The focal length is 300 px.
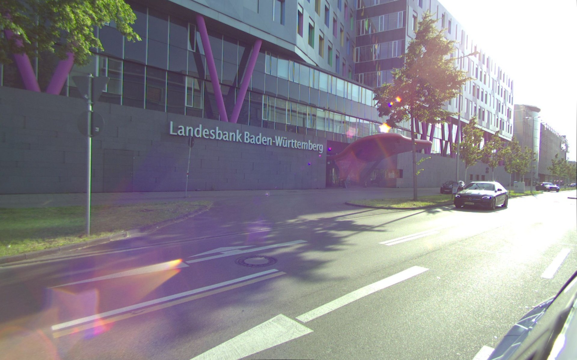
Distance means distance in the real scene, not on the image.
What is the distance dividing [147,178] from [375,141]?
67.7 feet

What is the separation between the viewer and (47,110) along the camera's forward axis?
49.2 feet

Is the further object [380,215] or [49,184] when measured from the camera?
[49,184]

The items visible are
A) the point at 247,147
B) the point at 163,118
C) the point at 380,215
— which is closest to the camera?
the point at 380,215

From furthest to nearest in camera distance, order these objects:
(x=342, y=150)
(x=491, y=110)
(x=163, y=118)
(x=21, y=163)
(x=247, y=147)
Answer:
(x=491, y=110)
(x=342, y=150)
(x=247, y=147)
(x=163, y=118)
(x=21, y=163)

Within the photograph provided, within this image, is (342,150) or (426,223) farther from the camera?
(342,150)

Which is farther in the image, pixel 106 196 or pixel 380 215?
pixel 106 196

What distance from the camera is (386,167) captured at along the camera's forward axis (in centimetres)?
3904

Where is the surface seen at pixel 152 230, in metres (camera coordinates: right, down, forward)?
(-3.47, 1.36, 7.83)

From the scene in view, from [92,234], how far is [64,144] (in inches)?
449

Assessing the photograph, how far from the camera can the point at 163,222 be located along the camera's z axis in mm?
8593

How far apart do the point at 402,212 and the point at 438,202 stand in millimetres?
6047

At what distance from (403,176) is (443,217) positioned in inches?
1181

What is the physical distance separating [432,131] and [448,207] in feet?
114

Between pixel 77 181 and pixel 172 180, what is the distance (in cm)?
507

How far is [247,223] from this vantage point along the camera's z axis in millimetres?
9154

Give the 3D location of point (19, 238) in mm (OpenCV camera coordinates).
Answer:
(-5671, 1271, 6396)

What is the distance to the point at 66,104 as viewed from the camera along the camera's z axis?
15553mm

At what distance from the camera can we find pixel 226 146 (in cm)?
2183

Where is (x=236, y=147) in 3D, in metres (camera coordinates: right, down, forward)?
(-3.58, -2.12, 22.45)

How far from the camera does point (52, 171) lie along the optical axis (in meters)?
15.2

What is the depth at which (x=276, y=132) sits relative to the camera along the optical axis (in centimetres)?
2490

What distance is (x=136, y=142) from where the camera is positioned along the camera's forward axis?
1780 cm
